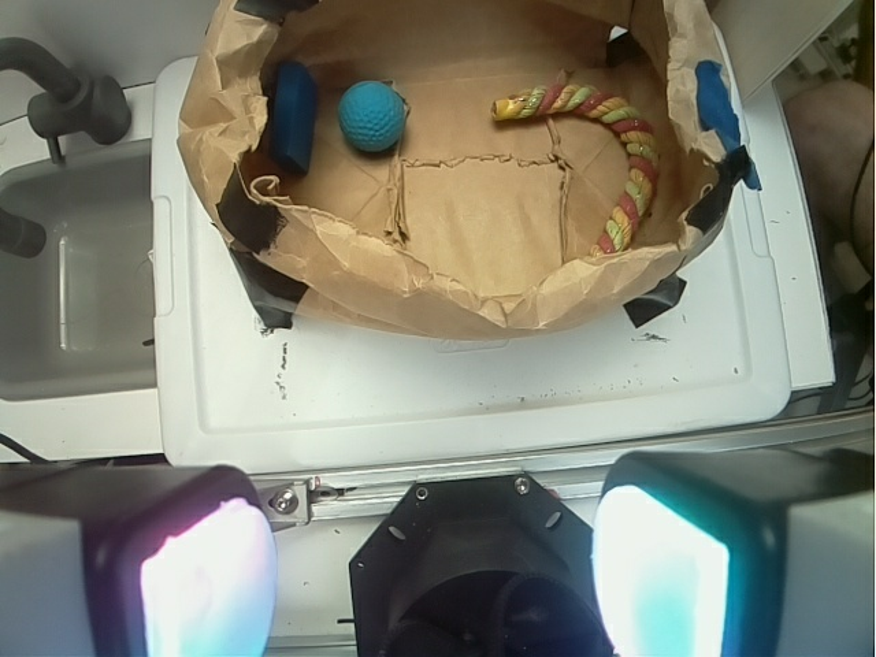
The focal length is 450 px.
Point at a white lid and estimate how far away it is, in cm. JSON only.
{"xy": [479, 383], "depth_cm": 28.2}
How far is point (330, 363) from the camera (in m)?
0.286
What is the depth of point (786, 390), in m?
0.275
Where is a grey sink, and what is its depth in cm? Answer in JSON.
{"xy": [69, 300], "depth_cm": 32.6}
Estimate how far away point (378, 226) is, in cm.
29.0
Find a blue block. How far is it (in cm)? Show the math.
Position in the image: (294, 112)
Edge pixels: (288, 172), (298, 63)
Size in pixels = √((298 − 288)² + (172 − 63)²) = 109 px
Real size ≈ 6.9 cm
Distance from the camera = focal length × real size ÷ size in pixels = 450 × 6.9 ÷ 109 = 28.5 cm
